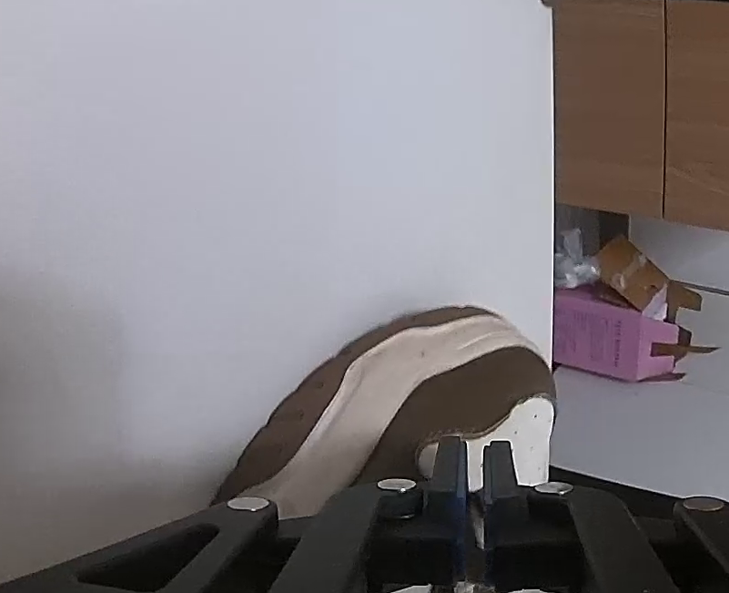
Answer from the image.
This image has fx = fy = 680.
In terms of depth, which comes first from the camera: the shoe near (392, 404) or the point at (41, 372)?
the point at (41, 372)
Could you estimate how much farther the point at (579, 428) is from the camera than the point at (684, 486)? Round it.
~17 cm
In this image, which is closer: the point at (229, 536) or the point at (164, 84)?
the point at (229, 536)
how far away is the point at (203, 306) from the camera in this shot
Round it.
~18 cm
